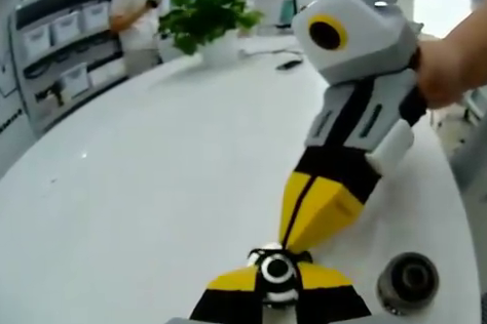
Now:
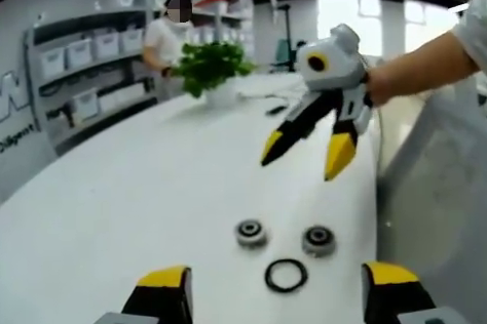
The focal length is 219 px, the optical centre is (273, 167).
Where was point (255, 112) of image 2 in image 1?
[263, 68]
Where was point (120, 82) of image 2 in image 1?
[113, 54]
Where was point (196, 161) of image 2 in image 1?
[183, 130]
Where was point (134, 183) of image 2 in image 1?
[98, 167]
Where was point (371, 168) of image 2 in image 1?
[437, 144]
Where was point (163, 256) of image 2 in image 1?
[124, 310]
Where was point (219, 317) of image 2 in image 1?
out of view
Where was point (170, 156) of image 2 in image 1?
[149, 125]
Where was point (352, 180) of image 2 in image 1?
[422, 162]
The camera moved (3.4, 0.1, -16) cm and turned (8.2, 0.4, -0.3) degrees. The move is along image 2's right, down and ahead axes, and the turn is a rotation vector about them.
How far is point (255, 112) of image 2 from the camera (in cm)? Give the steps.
Same point in image 1: (263, 68)
Lens distortion: too large to triangulate
Estimated depth ≈ 79.8 cm
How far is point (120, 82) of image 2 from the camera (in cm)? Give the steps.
Same point in image 1: (113, 54)
Lens distortion: too large to triangulate
Estimated depth ≈ 213.0 cm
